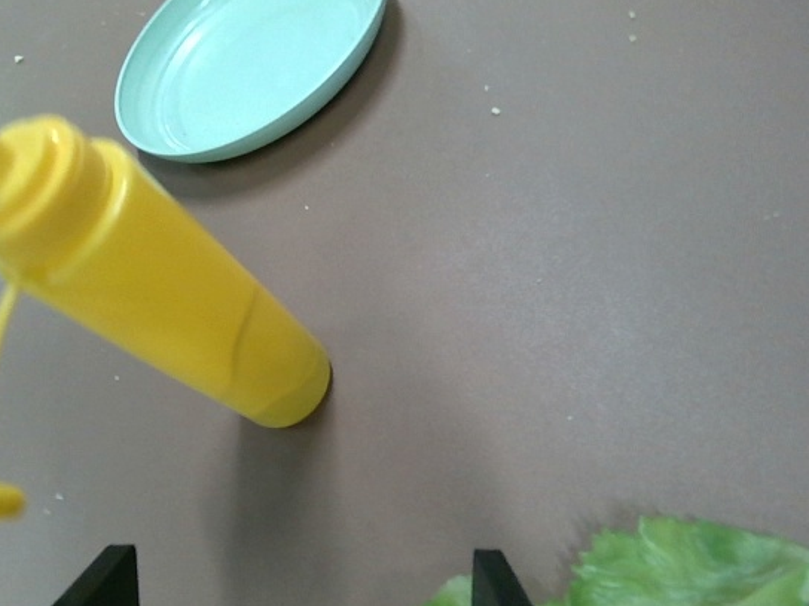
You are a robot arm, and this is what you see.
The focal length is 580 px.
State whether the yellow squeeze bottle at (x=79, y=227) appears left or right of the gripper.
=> left
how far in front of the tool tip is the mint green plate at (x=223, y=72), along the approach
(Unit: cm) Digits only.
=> 25.2
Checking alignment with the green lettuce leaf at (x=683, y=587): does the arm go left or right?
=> right
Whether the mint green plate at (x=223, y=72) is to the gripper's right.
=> No
